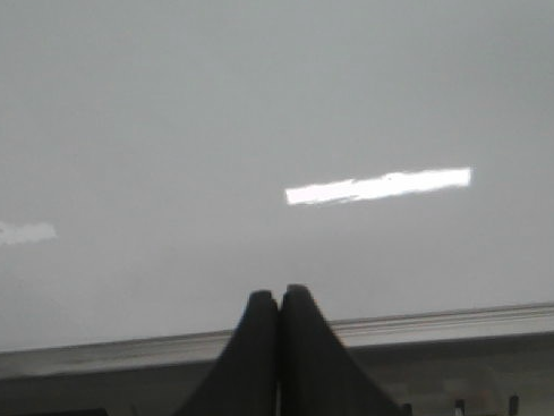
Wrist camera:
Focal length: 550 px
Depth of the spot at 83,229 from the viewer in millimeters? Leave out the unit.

377

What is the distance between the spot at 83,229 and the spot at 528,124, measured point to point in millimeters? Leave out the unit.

293

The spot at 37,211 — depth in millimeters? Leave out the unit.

381

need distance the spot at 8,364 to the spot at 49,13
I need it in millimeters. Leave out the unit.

237

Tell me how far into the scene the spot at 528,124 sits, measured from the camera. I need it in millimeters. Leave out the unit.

336

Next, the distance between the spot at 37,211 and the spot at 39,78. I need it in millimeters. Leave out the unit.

90

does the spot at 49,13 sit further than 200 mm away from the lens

Yes

